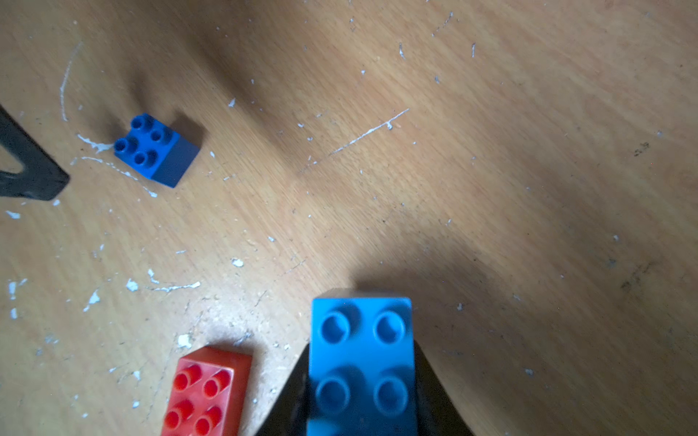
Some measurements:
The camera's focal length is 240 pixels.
**Looking at this photo, what's the depth of the surface at (x=212, y=118) in meters? Roughly is fine. Answer in JSON.**
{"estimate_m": 0.18}

**Give me the range from the camera to the surface at (x=215, y=107). In meters, please. Roughly is fine. Answer in JSON.**
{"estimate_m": 0.18}

**Which object lies further away from the lens, the surface at (x=575, y=315) or the surface at (x=520, y=84)? Answer in JSON.**
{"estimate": "surface at (x=520, y=84)"}

